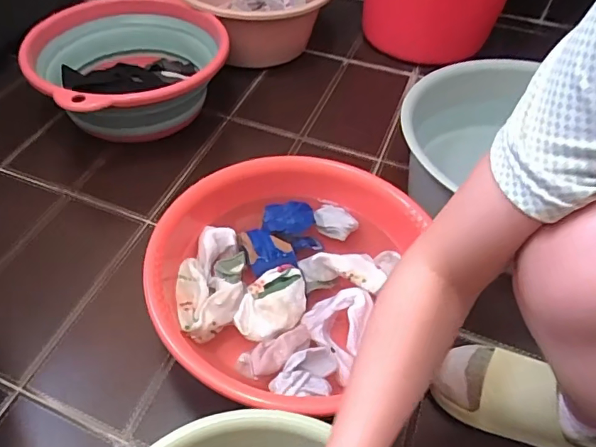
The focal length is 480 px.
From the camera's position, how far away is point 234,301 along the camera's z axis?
0.581m

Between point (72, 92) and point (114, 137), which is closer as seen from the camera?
point (72, 92)

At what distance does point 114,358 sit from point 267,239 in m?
0.264

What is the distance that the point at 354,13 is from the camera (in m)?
1.312

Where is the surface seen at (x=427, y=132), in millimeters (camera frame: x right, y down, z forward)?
(218, -154, 851)

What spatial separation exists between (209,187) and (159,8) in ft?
1.724

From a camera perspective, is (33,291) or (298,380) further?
(33,291)

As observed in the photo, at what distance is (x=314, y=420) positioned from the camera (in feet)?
1.451

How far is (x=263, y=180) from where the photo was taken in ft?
2.230

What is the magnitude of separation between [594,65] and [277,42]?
84.4 centimetres

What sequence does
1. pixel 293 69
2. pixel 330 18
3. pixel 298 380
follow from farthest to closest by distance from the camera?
pixel 330 18 > pixel 293 69 > pixel 298 380

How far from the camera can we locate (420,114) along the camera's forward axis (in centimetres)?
82.9

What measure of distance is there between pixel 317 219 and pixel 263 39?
0.499m

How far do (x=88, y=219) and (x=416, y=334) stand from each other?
561mm

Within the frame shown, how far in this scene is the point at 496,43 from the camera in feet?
3.916

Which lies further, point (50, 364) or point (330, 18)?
point (330, 18)

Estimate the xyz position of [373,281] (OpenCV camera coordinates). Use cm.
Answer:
(9.3, 7.4, 61.5)

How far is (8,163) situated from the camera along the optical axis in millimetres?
843

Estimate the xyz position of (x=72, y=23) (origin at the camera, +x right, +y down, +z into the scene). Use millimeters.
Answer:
(-436, -385, 896)

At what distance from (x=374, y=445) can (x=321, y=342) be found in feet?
0.720

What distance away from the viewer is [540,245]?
30.0cm

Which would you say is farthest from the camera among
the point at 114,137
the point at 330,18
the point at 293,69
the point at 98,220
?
the point at 330,18

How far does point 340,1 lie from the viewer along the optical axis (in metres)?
1.253
